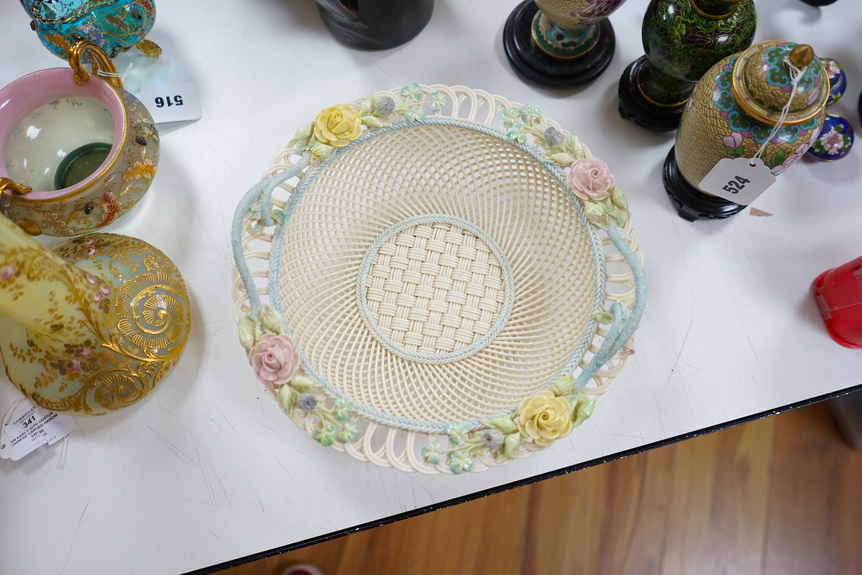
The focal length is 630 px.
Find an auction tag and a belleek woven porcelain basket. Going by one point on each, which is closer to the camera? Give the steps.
Auction tag: at (738, 179), depth ≈ 38.1 cm
Belleek woven porcelain basket: at (436, 280), depth ≈ 43.7 cm
Comparison: 38.1 < 43.7
Closer to the camera: auction tag
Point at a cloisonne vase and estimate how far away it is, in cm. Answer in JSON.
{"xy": [744, 122], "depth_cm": 35.5}
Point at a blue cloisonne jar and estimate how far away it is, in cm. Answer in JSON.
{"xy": [833, 122], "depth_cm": 47.2}
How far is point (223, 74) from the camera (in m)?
0.494
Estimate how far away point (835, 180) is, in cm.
48.1
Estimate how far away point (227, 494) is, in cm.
42.6
